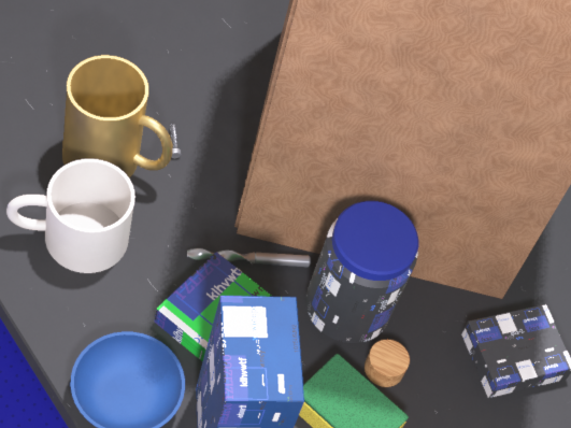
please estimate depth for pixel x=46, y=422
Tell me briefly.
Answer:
Relative to the camera, pixel x=46, y=422 sits at a depth of 2.07 metres.
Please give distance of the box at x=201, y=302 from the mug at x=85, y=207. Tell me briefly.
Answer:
The distance of the box at x=201, y=302 from the mug at x=85, y=207 is about 0.16 metres.
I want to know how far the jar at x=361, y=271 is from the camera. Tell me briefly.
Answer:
The jar at x=361, y=271 has a depth from the camera of 1.28 metres.
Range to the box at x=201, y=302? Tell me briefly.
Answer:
The box at x=201, y=302 has a depth from the camera of 1.35 metres.
